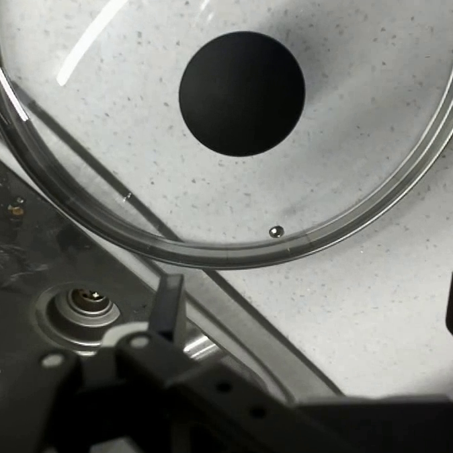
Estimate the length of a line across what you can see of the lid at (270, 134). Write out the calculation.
Physical size ≈ 27.5 cm
Edges: (3, 134), (451, 134)
Size in the image = 451 - 3 = 448 px
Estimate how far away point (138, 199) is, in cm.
33.3
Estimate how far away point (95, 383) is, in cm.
10.7
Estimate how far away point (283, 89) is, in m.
0.224
